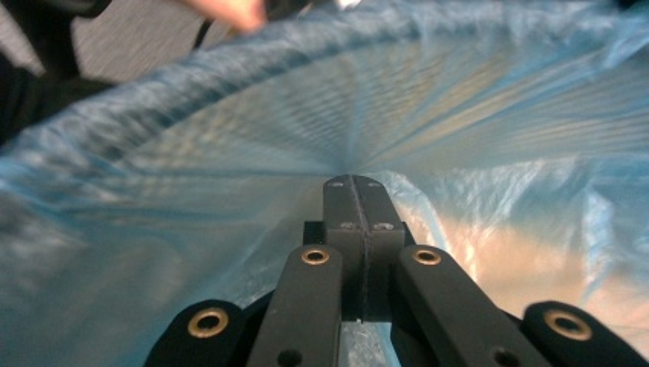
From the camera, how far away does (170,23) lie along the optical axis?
1.005 metres

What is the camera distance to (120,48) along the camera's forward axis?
3.163 feet

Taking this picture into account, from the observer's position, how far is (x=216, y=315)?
0.059 meters

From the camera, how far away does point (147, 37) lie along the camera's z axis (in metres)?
0.984
